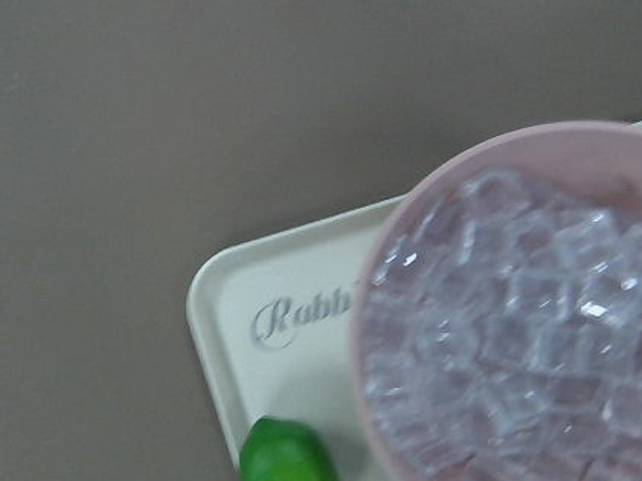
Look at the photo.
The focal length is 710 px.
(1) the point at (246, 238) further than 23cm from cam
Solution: yes
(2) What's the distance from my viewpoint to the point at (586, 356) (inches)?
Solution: 12.9in
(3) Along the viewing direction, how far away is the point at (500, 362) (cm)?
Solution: 32.0cm
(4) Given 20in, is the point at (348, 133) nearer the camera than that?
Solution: yes
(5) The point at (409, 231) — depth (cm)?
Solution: 31.7cm
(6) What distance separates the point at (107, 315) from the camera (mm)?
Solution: 403mm
